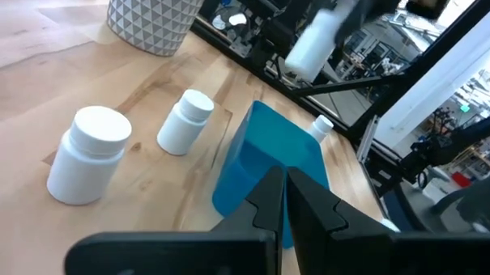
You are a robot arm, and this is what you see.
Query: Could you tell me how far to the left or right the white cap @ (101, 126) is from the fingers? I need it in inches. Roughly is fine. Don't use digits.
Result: five inches to the left
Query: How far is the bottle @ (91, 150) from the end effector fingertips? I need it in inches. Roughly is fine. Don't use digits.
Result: six inches
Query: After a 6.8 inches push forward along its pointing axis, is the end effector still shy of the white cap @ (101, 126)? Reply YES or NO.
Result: NO
